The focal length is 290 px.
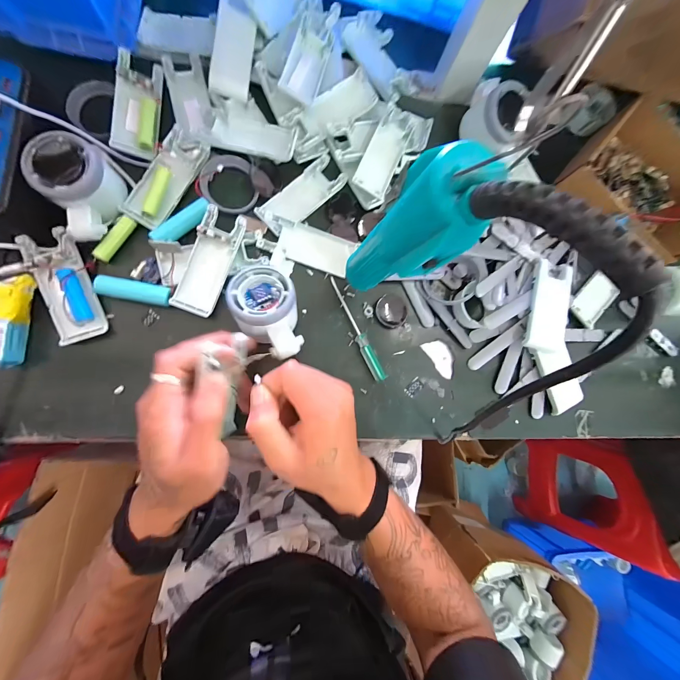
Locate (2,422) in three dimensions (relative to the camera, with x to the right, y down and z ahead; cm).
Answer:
(-30.8, 7.5, 26.5)

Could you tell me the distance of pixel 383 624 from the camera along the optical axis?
40.8 cm

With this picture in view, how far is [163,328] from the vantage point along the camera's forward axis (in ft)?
0.967

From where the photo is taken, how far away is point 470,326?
0.331 m

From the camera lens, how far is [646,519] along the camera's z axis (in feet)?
2.404

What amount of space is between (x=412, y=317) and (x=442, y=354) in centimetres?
5.3

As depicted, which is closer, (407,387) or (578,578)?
(407,387)

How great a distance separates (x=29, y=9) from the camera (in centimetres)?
27.1

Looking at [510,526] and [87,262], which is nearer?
[87,262]

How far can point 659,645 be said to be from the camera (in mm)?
990

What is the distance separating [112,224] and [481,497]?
4.205 ft

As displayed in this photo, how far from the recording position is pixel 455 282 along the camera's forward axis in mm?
336

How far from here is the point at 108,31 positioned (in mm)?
280

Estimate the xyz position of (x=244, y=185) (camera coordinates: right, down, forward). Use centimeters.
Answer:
(-10.3, -16.7, 31.3)

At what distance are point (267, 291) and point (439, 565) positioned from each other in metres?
0.326

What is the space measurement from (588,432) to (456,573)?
0.726 feet

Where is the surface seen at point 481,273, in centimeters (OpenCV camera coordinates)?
(16.4, -7.7, 33.7)

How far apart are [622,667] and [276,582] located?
4.685 feet

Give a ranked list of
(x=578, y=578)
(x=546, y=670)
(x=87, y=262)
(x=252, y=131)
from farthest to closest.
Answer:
1. (x=578, y=578)
2. (x=546, y=670)
3. (x=252, y=131)
4. (x=87, y=262)

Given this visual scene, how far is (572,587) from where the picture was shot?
2.208 ft

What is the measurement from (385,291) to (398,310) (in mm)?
54

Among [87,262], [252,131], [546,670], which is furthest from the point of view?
[546,670]
